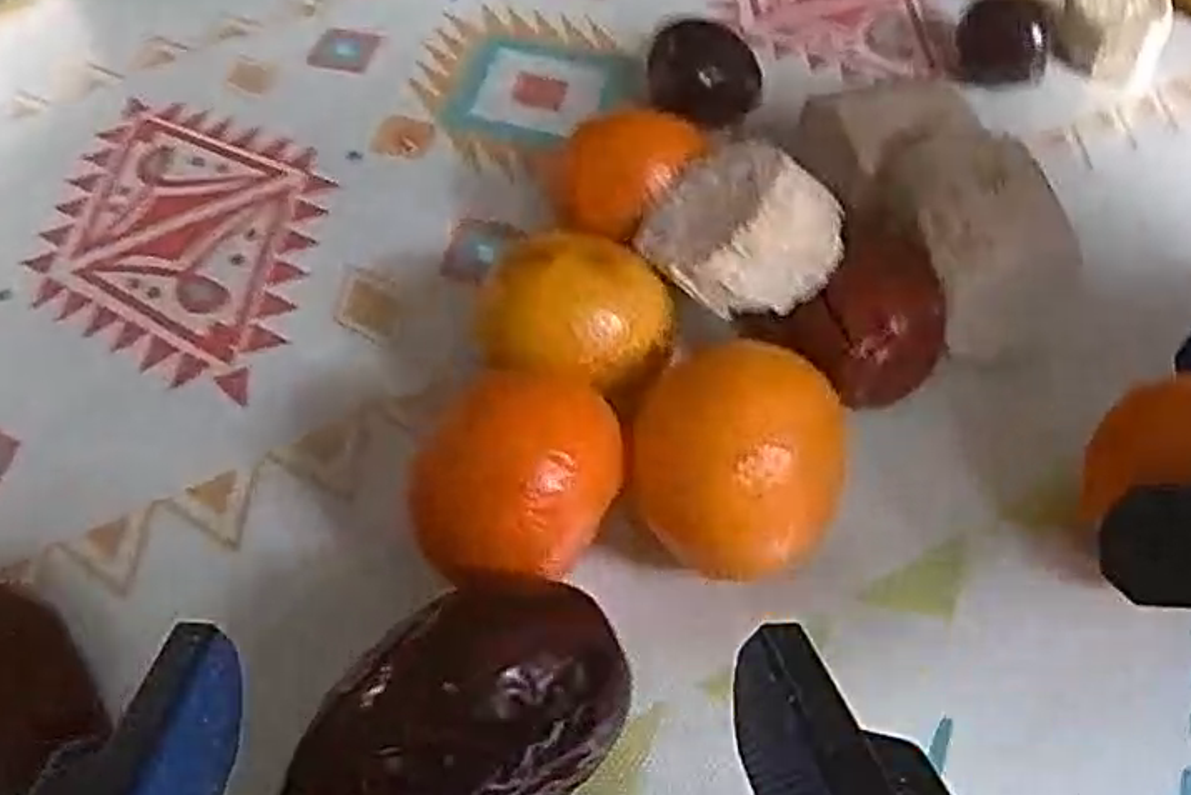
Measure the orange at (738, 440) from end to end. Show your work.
True size: about 3.5 cm
Opposite edges: (738, 340), (738, 579)
Size in pixels = 579 - 340 = 239 px
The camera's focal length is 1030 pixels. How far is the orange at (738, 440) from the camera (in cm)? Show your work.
Distance = focal length * true size / size in pixels = 1030 * 3.5 / 239 = 15.1 cm
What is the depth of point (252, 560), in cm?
17.0
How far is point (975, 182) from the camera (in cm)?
17.2
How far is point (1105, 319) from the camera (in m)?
0.189
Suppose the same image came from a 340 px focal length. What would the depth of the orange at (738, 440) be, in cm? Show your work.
Distance = focal length * true size / size in pixels = 340 * 3.5 / 239 = 5.0 cm
